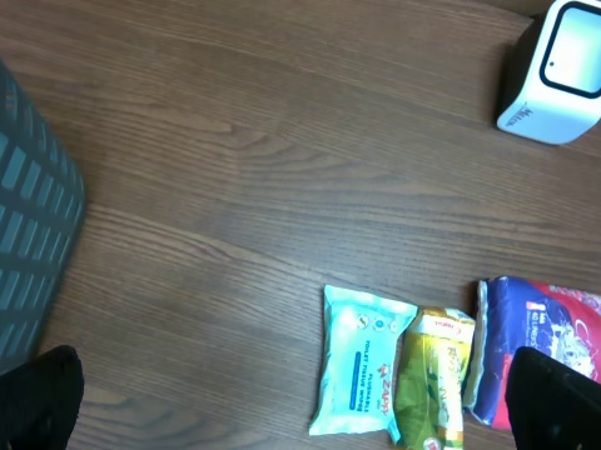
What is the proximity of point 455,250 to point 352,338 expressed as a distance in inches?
5.88

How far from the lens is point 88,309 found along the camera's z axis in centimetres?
37.5

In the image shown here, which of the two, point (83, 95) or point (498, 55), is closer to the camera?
point (83, 95)

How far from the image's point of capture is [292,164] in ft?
1.411

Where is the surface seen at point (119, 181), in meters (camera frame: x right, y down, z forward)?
(-0.183, -0.044, 0.404)

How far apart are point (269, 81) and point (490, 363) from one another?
0.412 meters

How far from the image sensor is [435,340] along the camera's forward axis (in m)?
0.370

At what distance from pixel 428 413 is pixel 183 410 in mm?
219

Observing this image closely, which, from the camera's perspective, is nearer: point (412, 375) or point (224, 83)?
point (412, 375)

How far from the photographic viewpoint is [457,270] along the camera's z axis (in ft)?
1.401

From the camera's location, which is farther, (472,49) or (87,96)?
(472,49)

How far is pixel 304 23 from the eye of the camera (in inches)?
18.48

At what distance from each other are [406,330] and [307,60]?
30.9cm

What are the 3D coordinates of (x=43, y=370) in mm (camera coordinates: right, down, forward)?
(-47, 27, 73)

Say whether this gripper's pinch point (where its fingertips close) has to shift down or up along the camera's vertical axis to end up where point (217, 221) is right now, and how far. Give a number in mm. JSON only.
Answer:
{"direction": "up", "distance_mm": 37}

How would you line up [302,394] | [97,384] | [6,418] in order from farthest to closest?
[302,394] > [97,384] > [6,418]

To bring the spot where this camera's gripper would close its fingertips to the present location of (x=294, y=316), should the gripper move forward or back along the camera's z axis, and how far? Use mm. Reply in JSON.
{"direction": "forward", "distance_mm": 301}

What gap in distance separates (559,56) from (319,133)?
0.250 metres

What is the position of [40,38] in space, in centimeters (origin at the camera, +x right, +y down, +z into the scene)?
(-28.0, -20.2, 42.6)

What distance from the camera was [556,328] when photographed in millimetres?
364

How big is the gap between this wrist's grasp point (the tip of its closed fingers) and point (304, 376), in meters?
0.311

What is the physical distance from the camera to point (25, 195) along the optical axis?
0.256 meters

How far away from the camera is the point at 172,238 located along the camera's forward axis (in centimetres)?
39.8

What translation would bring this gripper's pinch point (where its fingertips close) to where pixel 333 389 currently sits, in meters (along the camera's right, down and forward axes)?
(0.033, 0.113, 0.269)

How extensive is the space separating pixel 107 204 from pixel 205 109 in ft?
0.465

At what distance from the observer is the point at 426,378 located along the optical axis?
0.365 metres

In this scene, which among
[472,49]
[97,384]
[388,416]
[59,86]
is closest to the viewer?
[97,384]
